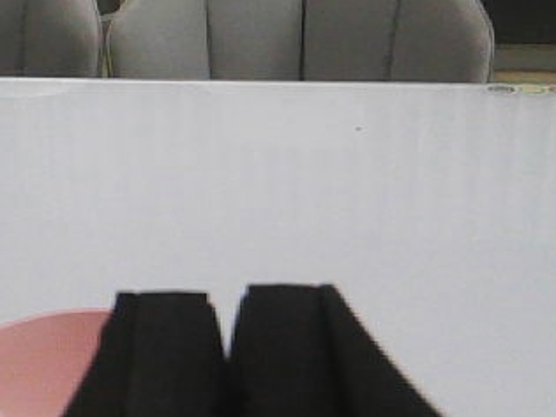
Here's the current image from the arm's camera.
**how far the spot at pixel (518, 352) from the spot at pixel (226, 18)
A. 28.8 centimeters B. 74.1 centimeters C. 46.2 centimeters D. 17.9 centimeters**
B. 74.1 centimeters

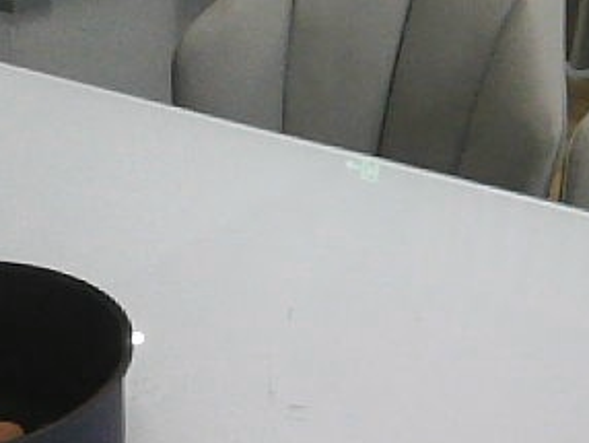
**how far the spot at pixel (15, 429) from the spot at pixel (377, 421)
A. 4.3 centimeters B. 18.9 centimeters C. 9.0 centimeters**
B. 18.9 centimeters

